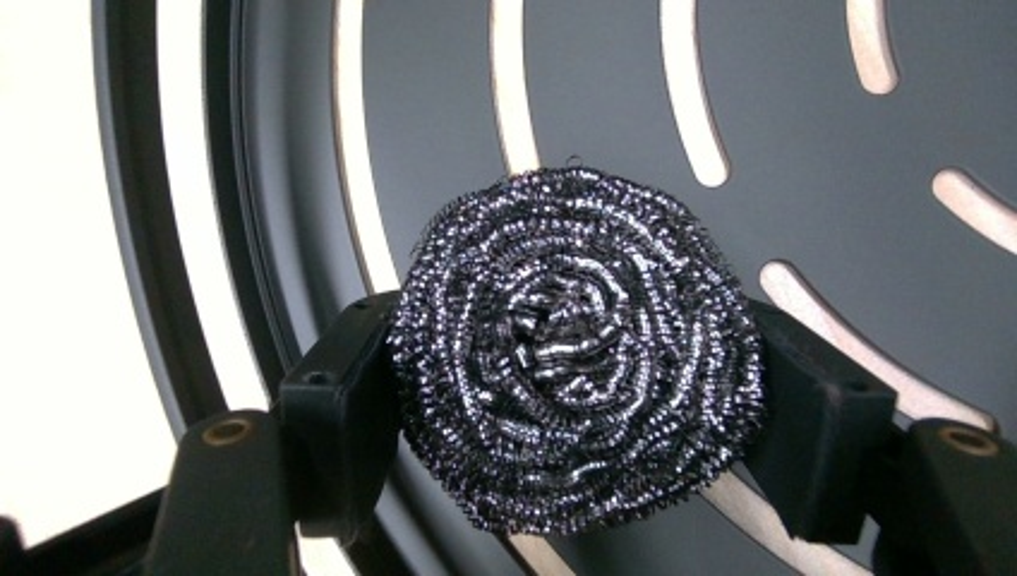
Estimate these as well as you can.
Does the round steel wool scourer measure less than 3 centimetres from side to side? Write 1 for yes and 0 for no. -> 0
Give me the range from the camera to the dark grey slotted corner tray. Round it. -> The dark grey slotted corner tray sits about 12 centimetres away.
